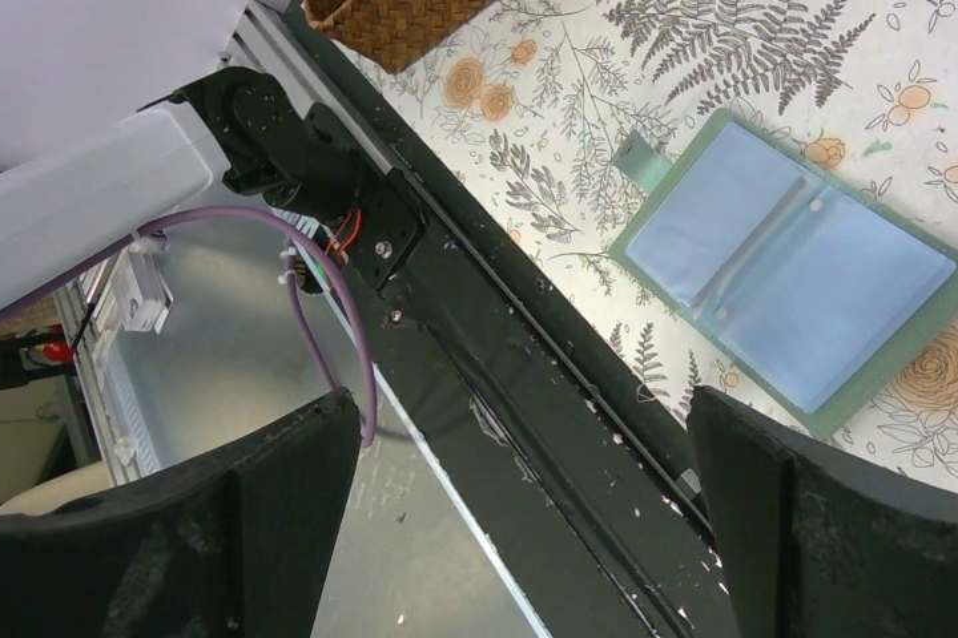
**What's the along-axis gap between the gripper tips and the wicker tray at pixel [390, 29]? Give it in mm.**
363 mm

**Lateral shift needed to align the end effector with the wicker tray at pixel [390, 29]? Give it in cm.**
left by 10.2 cm

